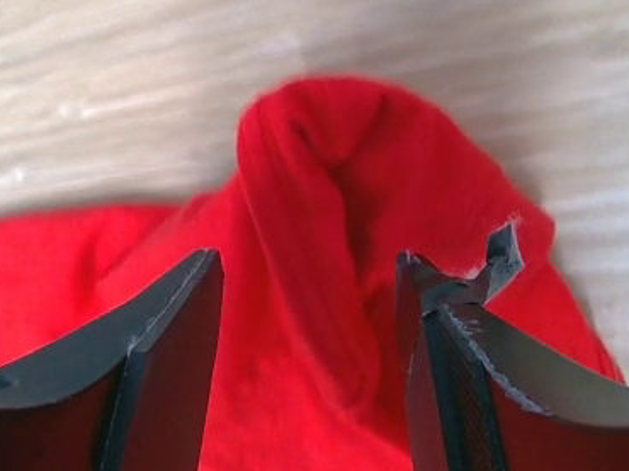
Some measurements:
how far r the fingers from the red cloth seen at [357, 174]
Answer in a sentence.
The red cloth seen at [357, 174] is 3.6 cm away.
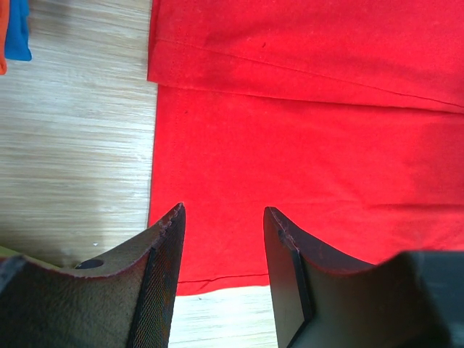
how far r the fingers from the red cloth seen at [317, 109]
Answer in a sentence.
The red cloth seen at [317, 109] is 14.4 cm away.
